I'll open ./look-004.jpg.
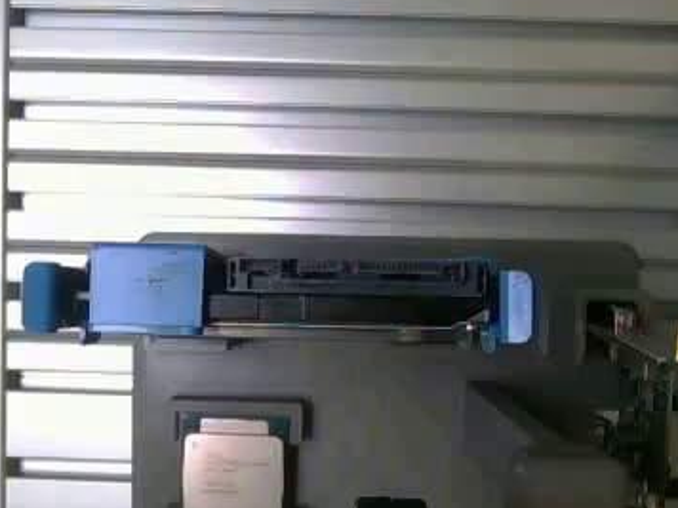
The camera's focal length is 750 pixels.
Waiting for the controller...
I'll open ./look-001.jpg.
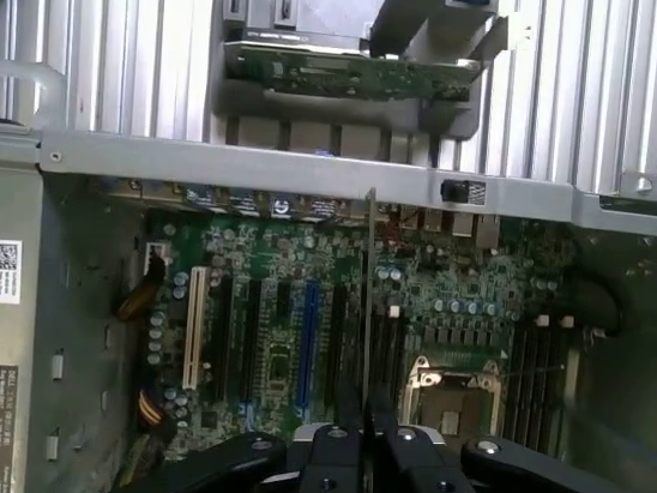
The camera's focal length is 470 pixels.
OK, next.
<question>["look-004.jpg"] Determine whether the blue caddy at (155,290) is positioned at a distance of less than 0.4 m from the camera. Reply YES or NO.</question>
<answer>YES</answer>
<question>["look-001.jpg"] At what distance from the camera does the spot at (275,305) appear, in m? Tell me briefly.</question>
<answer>Looks like 0.347 m.</answer>
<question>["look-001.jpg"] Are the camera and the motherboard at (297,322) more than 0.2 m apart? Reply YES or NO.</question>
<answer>YES</answer>
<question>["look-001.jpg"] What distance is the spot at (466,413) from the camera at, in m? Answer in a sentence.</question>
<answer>I'd say 0.366 m.</answer>
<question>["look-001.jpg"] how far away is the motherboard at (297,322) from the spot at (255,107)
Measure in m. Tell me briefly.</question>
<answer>About 0.165 m apart.</answer>
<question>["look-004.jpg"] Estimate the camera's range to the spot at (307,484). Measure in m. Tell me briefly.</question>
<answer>Roughly 0.320 m.</answer>
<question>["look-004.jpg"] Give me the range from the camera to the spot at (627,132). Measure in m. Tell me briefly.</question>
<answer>Around 0.333 m.</answer>
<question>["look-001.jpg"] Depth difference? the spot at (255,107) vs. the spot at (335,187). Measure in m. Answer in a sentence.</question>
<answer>The spot at (255,107) is farther by 0.161 m.</answer>
